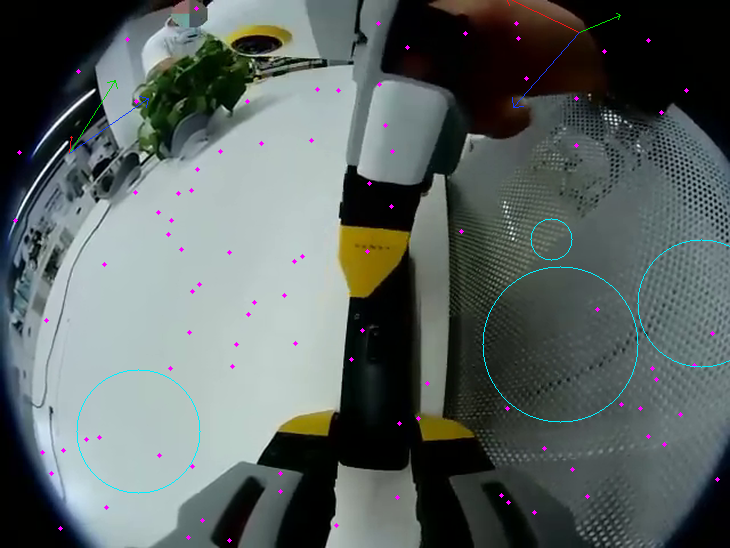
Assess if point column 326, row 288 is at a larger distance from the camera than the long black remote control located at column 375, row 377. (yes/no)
yes
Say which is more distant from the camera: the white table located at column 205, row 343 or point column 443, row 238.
point column 443, row 238
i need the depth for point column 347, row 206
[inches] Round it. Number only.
3
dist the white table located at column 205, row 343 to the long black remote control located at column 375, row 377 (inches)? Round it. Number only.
5
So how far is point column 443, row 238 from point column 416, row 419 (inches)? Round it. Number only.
5
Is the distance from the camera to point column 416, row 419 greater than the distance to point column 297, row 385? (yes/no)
no
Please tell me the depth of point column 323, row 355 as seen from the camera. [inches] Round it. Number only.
5
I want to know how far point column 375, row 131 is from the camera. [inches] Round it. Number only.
2
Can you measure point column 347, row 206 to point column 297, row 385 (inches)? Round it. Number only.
4
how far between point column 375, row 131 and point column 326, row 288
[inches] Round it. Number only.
5
